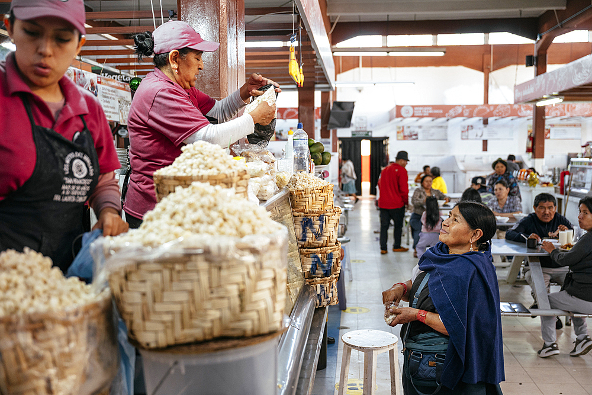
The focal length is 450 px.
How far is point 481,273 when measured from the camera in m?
2.26

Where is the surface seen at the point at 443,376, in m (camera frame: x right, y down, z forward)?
(0.73, 0.88, 2.21)

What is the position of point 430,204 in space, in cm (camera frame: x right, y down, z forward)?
(196, 9, 650)

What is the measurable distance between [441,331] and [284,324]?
1483 mm

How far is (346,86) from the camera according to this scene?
59.4ft

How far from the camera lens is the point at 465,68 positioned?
57.7ft

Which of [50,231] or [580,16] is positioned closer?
[50,231]

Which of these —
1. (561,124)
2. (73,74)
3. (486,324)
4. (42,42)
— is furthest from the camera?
(561,124)

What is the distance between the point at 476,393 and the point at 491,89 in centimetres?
1724

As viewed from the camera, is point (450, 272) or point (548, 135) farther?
point (548, 135)

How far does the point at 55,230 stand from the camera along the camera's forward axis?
1081 millimetres

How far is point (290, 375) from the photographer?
1.50m

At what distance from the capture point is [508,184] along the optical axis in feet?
24.0

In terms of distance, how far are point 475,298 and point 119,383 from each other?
1818mm

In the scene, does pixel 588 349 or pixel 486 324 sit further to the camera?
pixel 588 349

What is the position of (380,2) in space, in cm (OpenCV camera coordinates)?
(172, -397, 907)

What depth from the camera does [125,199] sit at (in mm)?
1930

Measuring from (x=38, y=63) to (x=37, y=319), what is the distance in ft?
1.82

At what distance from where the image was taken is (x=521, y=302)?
17.9 ft

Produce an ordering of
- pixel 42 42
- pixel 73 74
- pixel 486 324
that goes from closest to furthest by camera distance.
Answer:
pixel 42 42 < pixel 486 324 < pixel 73 74

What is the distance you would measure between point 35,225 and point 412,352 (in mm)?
1944

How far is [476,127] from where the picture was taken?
17.7 meters

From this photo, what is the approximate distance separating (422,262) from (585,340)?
2537 mm
